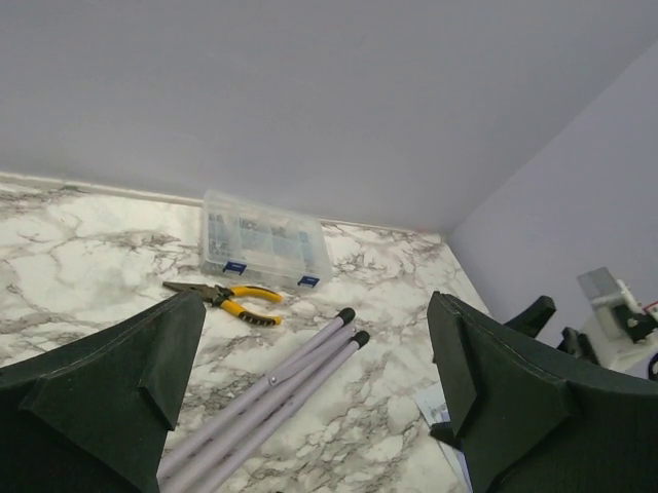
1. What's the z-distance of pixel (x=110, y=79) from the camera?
approx. 46.4 cm
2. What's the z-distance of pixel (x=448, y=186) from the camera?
approx. 87.3 cm
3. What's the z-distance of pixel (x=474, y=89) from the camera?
approx. 67.1 cm
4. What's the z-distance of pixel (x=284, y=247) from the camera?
approx. 62.0 cm
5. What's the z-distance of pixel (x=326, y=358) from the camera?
approx. 49.5 cm
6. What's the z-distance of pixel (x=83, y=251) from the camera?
approx. 48.5 cm
